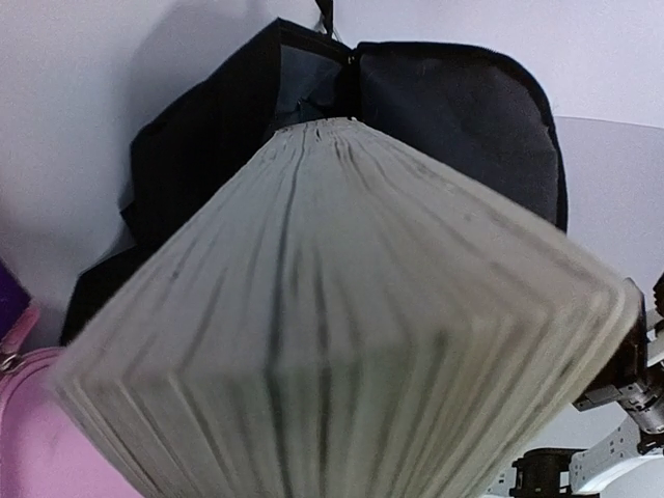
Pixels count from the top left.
### How far does the camera sit from the spot at pixel (589, 63) (m)? Round it. Reply in plain English.
Relative to the camera, the spot at pixel (589, 63) sits at a depth of 0.48 m.

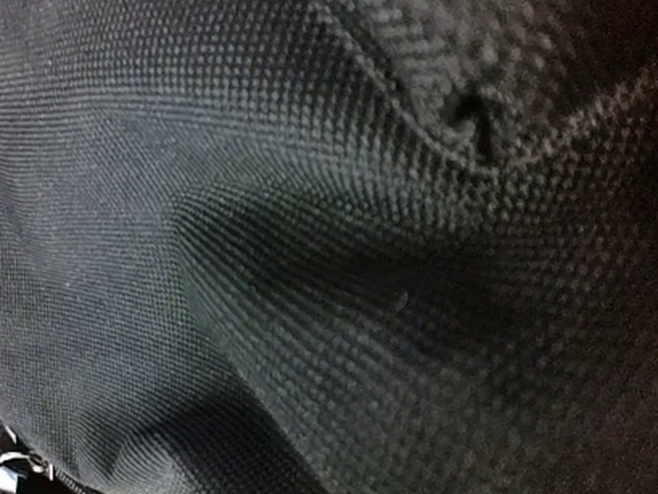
### How far does the camera sit from the spot at pixel (189, 121) (m)? Round it. Reply in plain English.
Relative to the camera, the spot at pixel (189, 121) sits at a depth of 0.08 m.

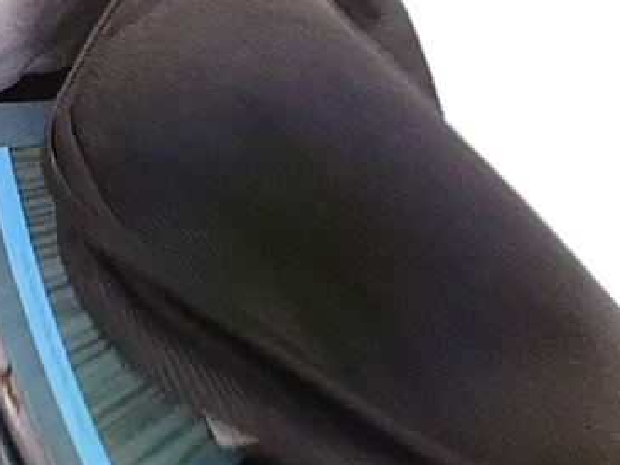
### How far does the camera sit from the spot at pixel (265, 395) (m)? Round it. Reply in plain English.
Relative to the camera, the spot at pixel (265, 395) sits at a depth of 0.14 m.

